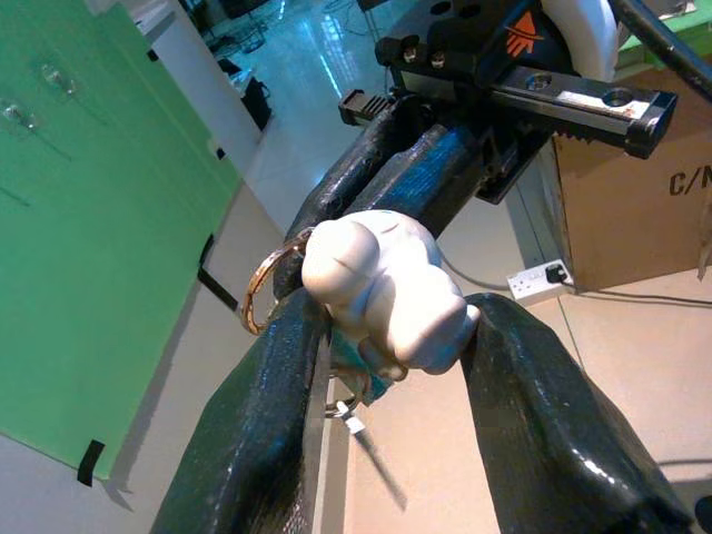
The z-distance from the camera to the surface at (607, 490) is 2.1 in.
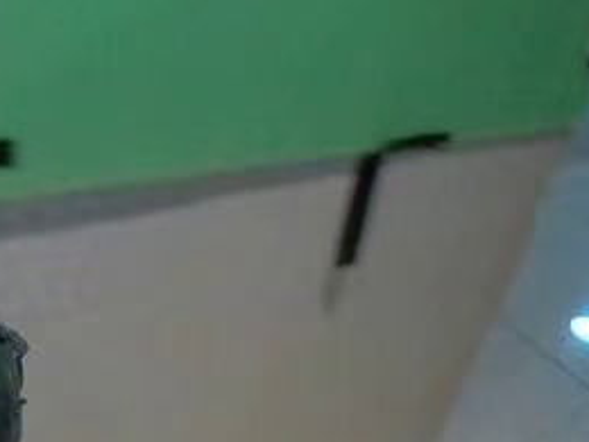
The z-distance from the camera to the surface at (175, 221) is 22.6 in.
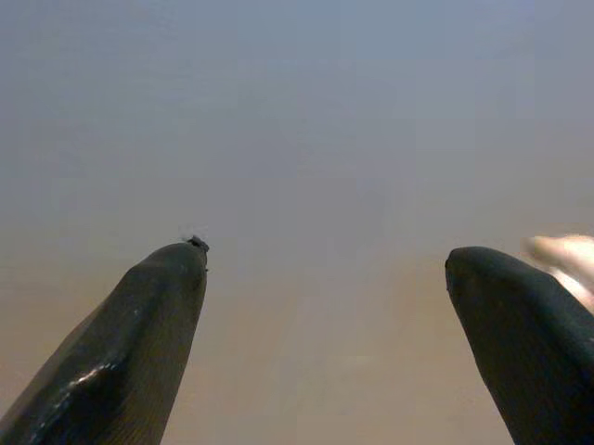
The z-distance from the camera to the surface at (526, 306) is 2.7 in.
